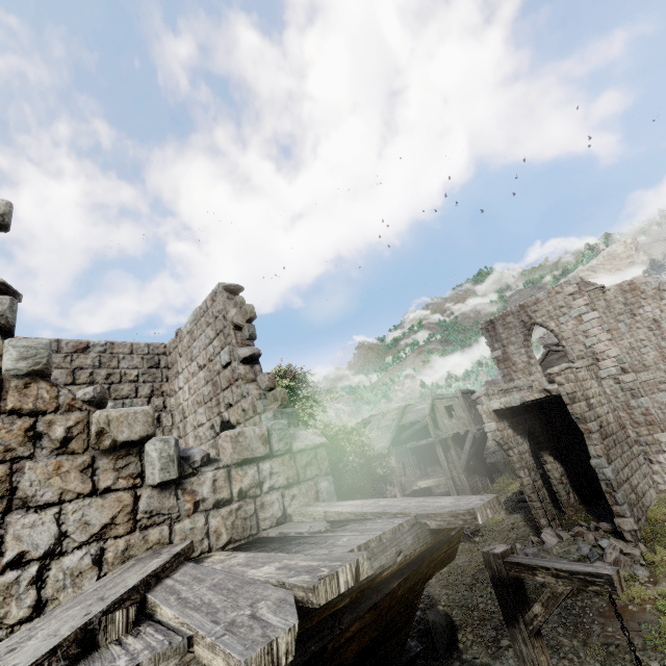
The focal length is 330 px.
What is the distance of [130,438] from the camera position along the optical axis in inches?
139

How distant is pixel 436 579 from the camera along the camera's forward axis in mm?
14898

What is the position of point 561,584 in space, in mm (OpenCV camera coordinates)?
(2602, 2863, 3793)

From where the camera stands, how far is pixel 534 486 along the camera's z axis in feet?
49.3

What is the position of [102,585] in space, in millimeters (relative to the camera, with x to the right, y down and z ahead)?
(-1702, 1863, 2459)

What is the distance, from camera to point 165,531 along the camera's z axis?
344 centimetres

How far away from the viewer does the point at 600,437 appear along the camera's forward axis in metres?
13.4

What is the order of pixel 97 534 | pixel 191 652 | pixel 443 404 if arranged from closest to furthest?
1. pixel 191 652
2. pixel 97 534
3. pixel 443 404

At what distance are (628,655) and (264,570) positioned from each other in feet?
36.1

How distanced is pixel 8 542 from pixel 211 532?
1704 mm

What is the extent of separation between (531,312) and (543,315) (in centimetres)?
69

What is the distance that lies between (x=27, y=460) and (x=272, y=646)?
2.97 metres

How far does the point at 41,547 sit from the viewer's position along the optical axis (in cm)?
284

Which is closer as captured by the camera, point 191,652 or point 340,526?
point 191,652

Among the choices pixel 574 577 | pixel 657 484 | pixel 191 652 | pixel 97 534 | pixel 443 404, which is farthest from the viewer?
pixel 443 404

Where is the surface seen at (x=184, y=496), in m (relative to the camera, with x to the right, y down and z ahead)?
(-1.64, 1.81, 3.68)

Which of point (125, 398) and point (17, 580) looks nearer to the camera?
point (17, 580)

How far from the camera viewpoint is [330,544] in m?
2.74

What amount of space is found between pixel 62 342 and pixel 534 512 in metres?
18.6

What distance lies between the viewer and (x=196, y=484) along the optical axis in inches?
150

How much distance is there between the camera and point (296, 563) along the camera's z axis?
2.40 m

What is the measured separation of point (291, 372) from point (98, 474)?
1129 centimetres
